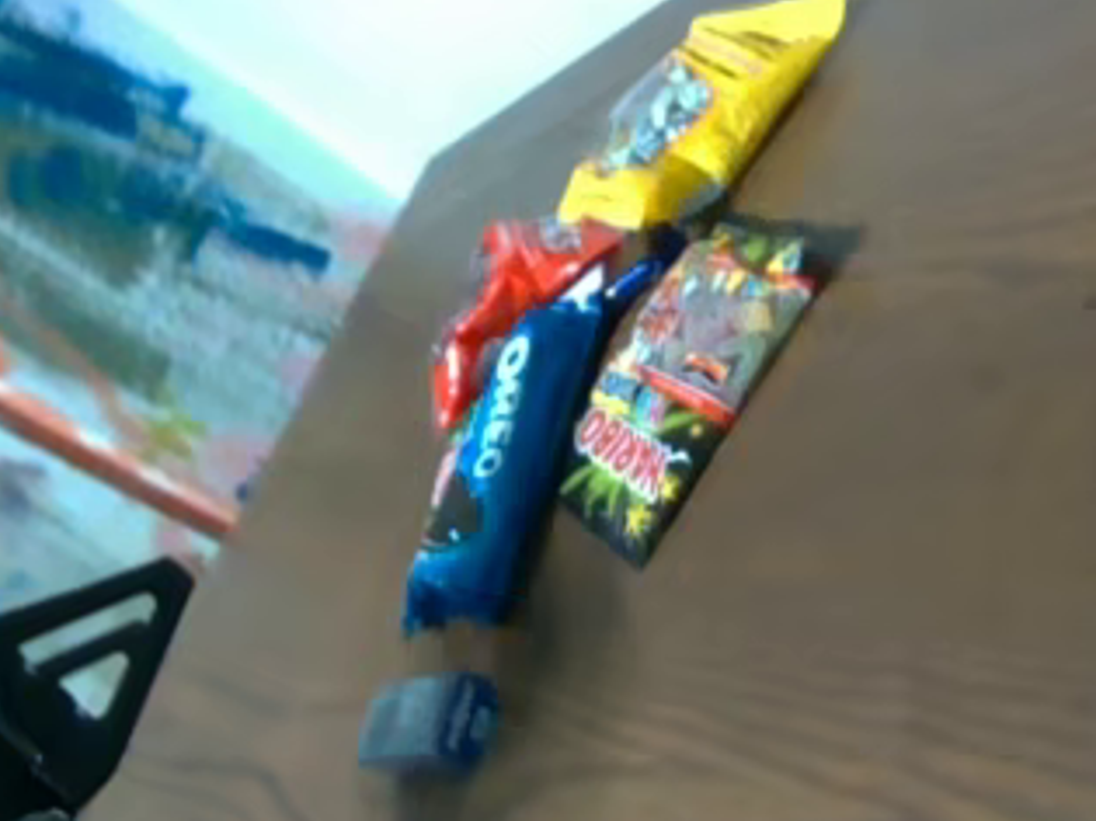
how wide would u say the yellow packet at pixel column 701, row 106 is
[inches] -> 2.5
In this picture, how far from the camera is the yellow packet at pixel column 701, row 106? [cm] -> 54.8
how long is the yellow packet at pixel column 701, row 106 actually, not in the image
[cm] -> 14.5
